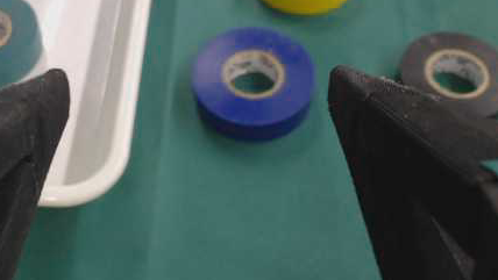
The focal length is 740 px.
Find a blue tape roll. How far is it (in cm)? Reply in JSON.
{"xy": [242, 115], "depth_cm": 43.1}
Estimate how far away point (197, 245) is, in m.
0.40
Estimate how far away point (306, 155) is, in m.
0.43
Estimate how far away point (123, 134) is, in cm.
39.8
